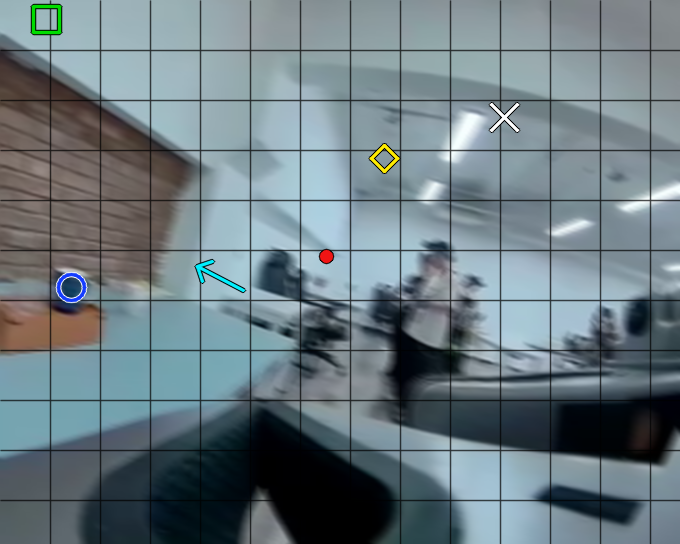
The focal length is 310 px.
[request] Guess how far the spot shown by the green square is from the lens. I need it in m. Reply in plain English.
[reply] Close to 0.42 meters.
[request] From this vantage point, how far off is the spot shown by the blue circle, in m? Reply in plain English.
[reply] The spot shown by the blue circle sits about 0.49 meters away.
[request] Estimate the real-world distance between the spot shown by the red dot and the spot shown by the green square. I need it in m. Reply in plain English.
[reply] Estimated: 4.93 meters.
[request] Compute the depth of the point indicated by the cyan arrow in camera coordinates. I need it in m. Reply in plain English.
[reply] The depth is 1.42 meters.
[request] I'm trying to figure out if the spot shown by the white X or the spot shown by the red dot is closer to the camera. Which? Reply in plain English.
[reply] The spot shown by the white X is nearer.
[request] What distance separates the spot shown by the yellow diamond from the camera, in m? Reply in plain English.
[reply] Roughly 4.73 meters from the viewpoint.
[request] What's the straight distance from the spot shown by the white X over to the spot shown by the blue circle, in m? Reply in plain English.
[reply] They're about 3.76 meters apart.
